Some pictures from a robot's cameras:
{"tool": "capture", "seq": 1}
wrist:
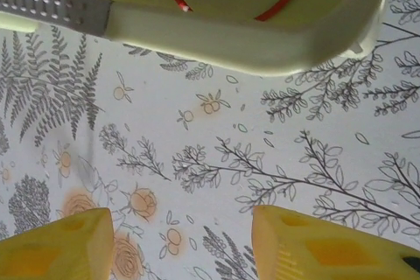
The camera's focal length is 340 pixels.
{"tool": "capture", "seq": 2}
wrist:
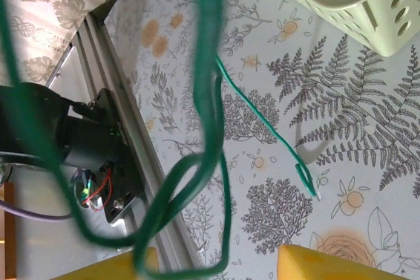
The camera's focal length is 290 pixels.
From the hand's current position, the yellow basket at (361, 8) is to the right.
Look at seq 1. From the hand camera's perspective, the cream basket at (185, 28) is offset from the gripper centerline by 5.2 centimetres up.
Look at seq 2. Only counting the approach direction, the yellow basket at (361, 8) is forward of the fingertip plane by 8.7 centimetres.
